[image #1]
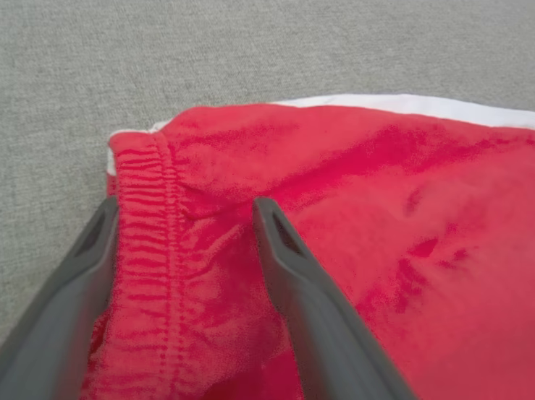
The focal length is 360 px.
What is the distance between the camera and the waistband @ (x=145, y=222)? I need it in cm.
Somewhere near 10.0 centimetres.
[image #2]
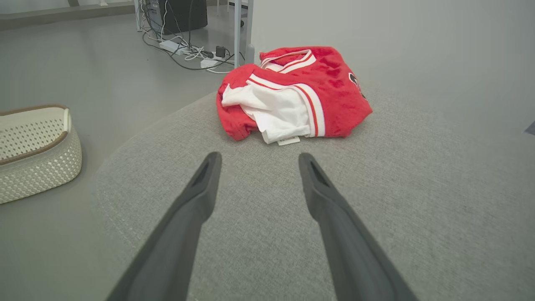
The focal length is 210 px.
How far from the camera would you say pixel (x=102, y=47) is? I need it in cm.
About 149.7 centimetres from the camera.
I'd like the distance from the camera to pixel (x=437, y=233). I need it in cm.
The camera is 16.0 centimetres from pixel (x=437, y=233).
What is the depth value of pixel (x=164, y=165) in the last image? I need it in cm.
20.3 centimetres, roughly.
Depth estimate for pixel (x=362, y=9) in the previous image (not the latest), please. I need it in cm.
23.8 centimetres.
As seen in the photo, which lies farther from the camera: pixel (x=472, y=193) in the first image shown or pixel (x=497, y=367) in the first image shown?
Pixel (x=472, y=193) in the first image shown, it's more distant.
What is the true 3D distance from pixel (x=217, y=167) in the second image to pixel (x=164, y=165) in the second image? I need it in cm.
Somewhere around 13.4 centimetres.
